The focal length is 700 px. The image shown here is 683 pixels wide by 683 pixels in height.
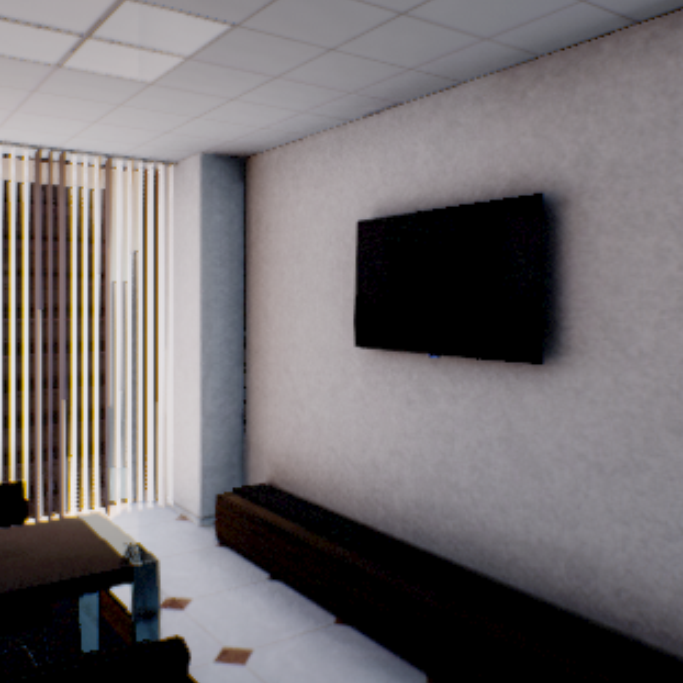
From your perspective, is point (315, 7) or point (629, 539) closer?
point (315, 7)

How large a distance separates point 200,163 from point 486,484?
11.1 feet

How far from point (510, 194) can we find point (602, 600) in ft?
6.41

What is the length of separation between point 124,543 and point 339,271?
2.35 meters

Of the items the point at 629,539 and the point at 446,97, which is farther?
the point at 446,97

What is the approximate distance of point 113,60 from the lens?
3360 mm

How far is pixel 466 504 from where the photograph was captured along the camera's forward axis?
3907 mm

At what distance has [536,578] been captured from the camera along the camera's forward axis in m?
3.55

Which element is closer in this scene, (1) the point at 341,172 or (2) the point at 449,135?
(2) the point at 449,135

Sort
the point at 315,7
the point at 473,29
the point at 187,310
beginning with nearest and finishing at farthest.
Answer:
the point at 315,7
the point at 473,29
the point at 187,310

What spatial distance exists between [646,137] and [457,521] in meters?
2.20

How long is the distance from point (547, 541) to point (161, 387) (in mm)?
3911

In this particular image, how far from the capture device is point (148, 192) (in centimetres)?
626

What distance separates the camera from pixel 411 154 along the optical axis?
4149 millimetres

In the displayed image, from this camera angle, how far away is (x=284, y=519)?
478 cm

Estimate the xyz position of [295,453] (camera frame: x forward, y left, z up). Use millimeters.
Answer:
(5292, 358, -822)

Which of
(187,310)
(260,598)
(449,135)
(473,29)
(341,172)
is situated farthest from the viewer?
(187,310)

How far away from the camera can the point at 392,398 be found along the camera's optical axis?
172 inches

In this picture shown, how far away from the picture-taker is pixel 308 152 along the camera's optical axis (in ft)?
16.5

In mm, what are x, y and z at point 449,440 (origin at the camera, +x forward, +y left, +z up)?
(3995, -591, -542)

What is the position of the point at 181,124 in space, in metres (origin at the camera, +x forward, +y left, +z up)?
(4.61, 1.09, 1.47)

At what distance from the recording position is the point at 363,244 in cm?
442

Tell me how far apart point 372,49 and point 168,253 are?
3401mm
